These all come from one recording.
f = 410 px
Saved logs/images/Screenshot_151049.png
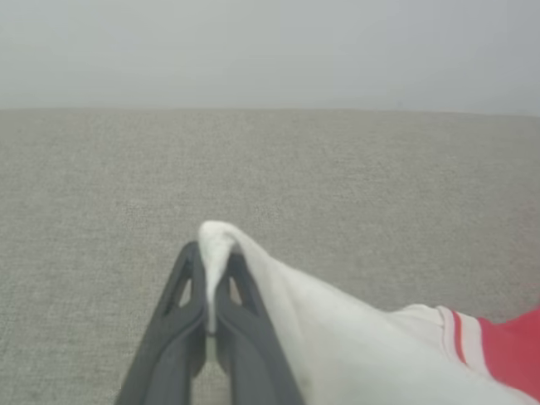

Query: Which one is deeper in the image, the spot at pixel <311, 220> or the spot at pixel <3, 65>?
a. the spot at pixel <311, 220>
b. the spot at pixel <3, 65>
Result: b. the spot at pixel <3, 65>
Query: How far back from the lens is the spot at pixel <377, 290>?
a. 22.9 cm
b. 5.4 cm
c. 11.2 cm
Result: a. 22.9 cm
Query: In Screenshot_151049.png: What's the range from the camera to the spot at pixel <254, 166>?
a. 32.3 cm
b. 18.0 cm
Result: a. 32.3 cm
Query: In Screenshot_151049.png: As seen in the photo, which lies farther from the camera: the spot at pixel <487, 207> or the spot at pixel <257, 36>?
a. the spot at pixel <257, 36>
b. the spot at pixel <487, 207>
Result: a. the spot at pixel <257, 36>
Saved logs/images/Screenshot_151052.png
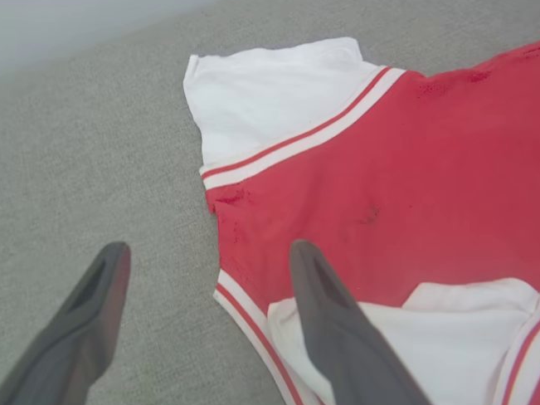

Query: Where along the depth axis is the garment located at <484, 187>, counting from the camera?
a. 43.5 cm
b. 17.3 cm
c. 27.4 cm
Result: c. 27.4 cm
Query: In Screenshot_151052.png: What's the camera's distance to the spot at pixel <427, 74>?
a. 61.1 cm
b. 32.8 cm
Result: b. 32.8 cm
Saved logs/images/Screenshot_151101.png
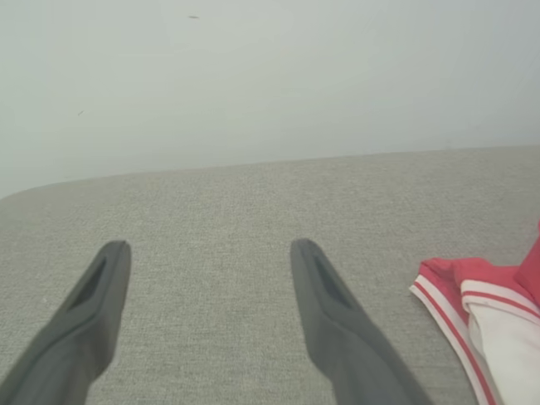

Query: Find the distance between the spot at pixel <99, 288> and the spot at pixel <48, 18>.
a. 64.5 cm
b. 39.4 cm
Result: a. 64.5 cm
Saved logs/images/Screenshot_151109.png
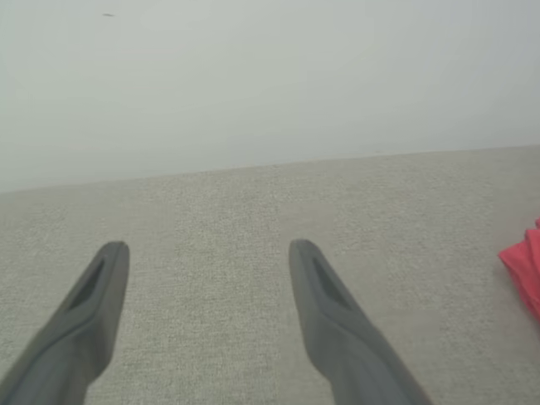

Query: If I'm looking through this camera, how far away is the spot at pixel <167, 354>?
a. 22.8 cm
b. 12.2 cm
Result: a. 22.8 cm
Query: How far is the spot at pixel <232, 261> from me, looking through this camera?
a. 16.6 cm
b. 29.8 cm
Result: b. 29.8 cm
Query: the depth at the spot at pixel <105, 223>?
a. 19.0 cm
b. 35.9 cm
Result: b. 35.9 cm
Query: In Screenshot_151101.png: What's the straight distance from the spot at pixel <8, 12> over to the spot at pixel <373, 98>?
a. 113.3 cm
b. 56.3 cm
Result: b. 56.3 cm
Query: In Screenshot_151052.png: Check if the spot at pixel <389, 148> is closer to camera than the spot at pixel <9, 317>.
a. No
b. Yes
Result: a. No
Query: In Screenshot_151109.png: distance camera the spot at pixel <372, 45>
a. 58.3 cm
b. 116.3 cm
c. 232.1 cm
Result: a. 58.3 cm
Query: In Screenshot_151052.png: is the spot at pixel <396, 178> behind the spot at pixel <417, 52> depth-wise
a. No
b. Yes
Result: a. No
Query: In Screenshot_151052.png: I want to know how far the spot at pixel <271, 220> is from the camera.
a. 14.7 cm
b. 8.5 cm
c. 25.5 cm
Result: c. 25.5 cm
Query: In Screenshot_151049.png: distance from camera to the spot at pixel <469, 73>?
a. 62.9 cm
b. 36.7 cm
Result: a. 62.9 cm
